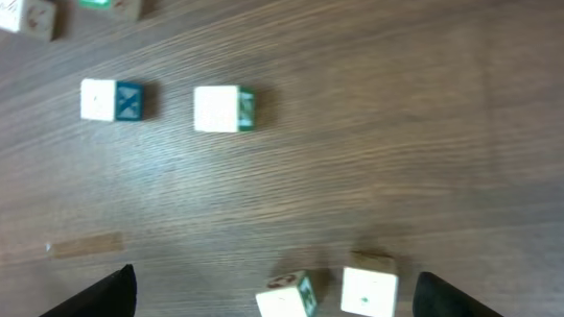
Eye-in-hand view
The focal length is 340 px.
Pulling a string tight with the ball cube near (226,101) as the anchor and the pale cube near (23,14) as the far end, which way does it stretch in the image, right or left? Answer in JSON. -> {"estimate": "left"}
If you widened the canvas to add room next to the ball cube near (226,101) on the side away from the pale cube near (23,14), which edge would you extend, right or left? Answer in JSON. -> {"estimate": "right"}
